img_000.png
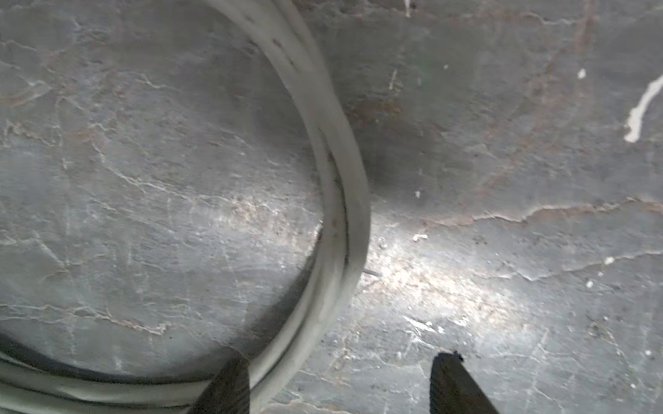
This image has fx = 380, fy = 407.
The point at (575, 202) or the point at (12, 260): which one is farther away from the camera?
the point at (12, 260)

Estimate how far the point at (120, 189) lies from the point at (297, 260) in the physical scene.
roughly 6.3 cm

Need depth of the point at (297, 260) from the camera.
roughly 13.2 cm

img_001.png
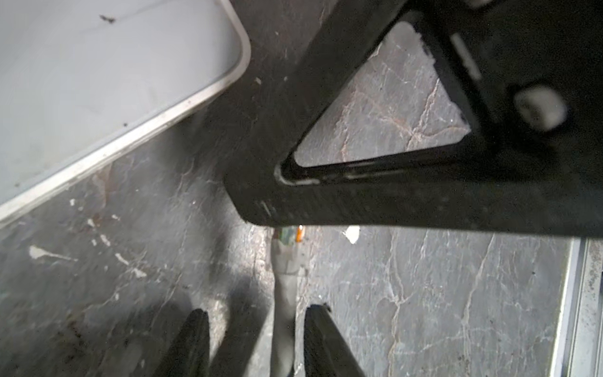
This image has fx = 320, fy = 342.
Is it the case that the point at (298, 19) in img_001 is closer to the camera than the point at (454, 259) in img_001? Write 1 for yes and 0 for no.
1

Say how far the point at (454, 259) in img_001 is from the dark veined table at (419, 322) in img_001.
roughly 3.4 cm

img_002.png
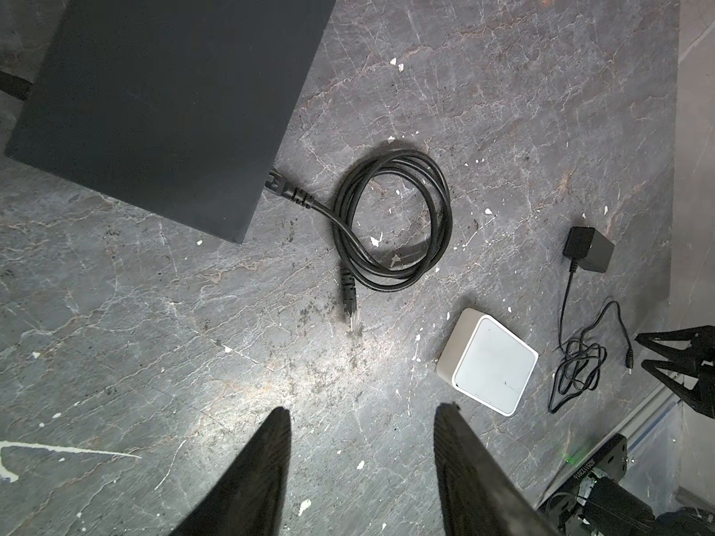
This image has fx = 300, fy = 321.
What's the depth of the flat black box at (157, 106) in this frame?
roughly 14.8 cm

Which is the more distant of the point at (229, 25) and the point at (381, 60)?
the point at (381, 60)

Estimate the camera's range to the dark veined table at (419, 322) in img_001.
roughly 15.5 cm

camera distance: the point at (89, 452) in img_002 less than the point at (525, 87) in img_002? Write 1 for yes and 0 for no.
1

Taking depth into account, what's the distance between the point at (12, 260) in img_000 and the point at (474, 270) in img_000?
roughly 16.4 cm

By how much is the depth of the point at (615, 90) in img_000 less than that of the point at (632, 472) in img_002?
39.7 cm

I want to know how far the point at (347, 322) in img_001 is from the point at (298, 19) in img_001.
roughly 11.3 cm

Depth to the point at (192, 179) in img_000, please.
roughly 12.3 cm

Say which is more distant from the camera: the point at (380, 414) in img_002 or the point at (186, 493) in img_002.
the point at (380, 414) in img_002

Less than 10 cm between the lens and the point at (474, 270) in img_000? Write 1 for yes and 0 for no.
0

